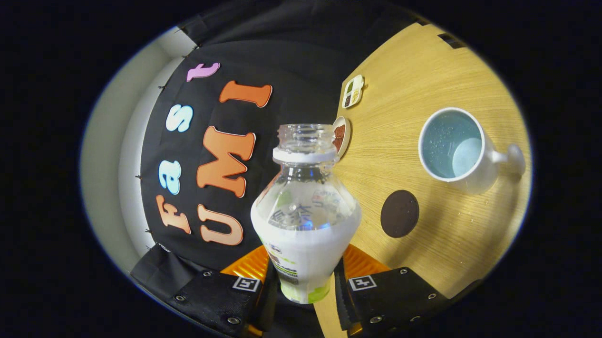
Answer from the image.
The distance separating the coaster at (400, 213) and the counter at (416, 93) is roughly 33.3 cm.
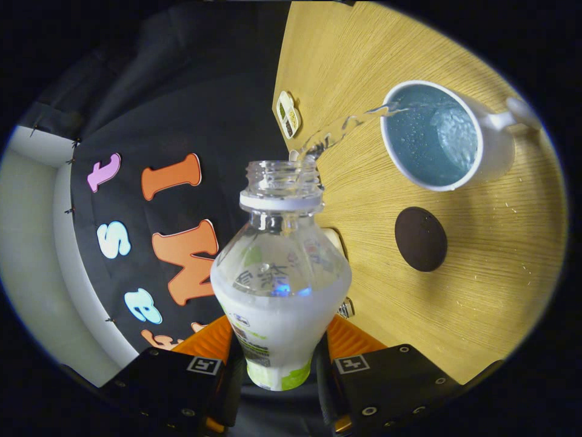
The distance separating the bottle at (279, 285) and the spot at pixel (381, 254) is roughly 37.0 cm.
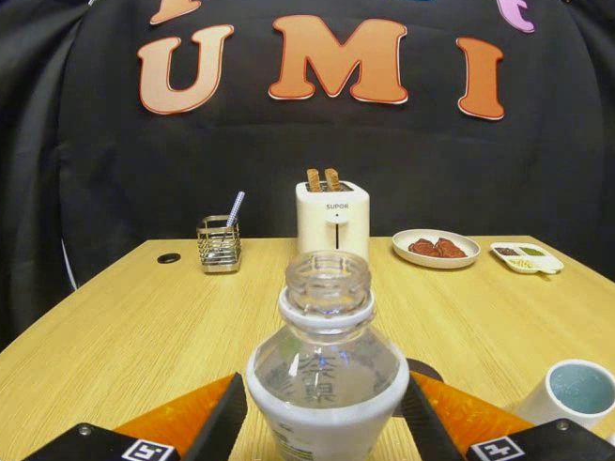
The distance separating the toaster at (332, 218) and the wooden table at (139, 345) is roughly 34.8 cm.
